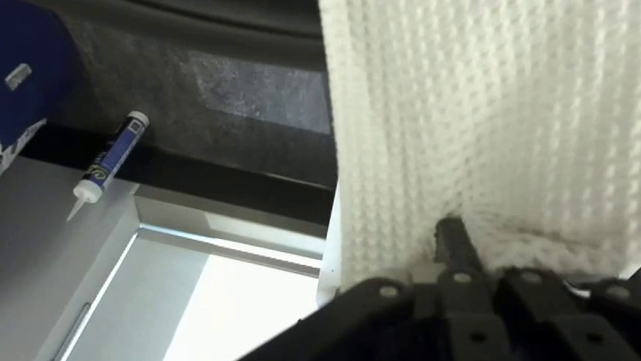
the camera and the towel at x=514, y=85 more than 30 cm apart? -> no
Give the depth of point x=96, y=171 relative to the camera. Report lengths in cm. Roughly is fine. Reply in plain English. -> The z-distance from the camera to point x=96, y=171 is 143 cm.
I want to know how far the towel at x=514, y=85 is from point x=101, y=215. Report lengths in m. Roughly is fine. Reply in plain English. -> In the real scene, the towel at x=514, y=85 and point x=101, y=215 are separated by 1.48 m, point to point.
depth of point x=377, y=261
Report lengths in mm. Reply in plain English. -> Measured from the camera, point x=377, y=261 is 163 mm away.
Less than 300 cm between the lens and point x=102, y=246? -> yes
